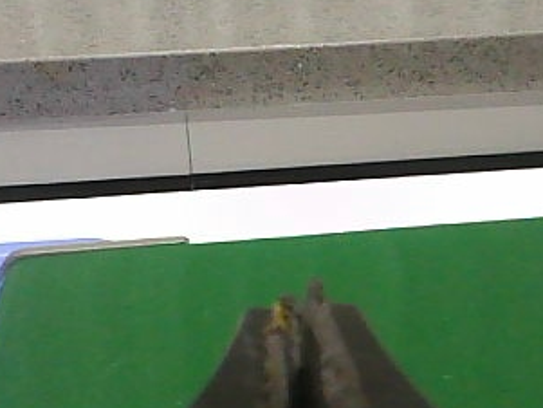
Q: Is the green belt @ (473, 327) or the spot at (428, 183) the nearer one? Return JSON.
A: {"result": "green belt @ (473, 327)"}
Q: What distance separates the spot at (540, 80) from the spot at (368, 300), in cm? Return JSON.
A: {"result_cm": 27.2}
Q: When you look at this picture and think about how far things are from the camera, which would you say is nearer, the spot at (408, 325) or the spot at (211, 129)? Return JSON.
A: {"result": "spot at (408, 325)"}
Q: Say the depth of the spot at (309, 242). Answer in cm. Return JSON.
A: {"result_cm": 37.8}
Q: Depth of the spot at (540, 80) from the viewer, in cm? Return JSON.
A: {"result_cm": 54.9}
